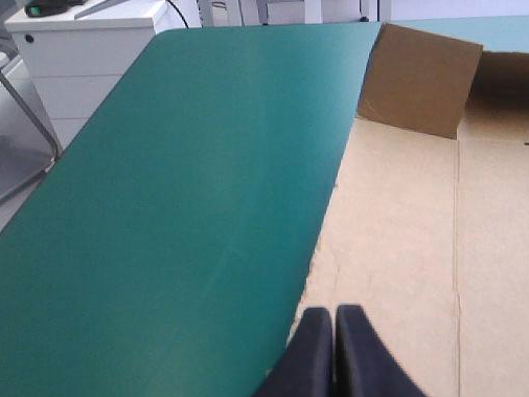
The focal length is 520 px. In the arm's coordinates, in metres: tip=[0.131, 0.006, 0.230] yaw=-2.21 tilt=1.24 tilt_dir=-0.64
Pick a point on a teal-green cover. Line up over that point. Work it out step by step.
Teal-green cover: pixel (154, 243)
Spot straight below the gripper: below the image
Offset right in the image ≈ -0.135 m
Offset up in the image ≈ 0.217 m
Image right, in the arm's axes = (cos(yaw), sin(yaw)) = (cos(-2.21), sin(-2.21)) = (-0.597, -0.803)
Image up, in the arm's axes = (-sin(yaw), cos(yaw)) = (0.803, -0.597)
Move = offset right · image right + offset up · image up = -0.135 · (-0.597, -0.803) + 0.217 · (0.803, -0.597) = (0.255, -0.021) m
New position = tip + move = (0.131, 0.006) + (0.255, -0.021) = (0.386, -0.015) m
Length of the move = √(0.255² + (-0.021)²) = 0.256 m
Already lined up (within 0.02 m)? 0.256 ≥ 0.02, so no
